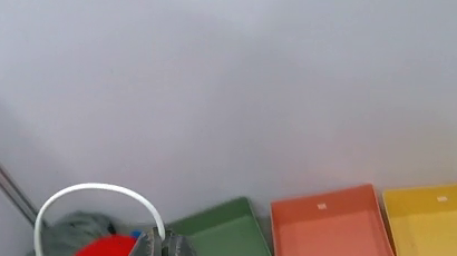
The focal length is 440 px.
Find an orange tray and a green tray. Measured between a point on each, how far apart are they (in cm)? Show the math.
Orange tray: pixel (333, 249), depth ≈ 77.5 cm
Green tray: pixel (224, 235), depth ≈ 89.0 cm
Offset in the image plane ≈ 18.3 cm
Depth offset = 89.0 − 77.5 = 11.5 cm
Total distance = √(offset in the image plane² + depth offset²) = √(18.3² + 11.5²) = 21.6 cm
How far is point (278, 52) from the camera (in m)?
0.639
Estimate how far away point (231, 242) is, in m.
0.872
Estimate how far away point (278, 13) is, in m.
0.599
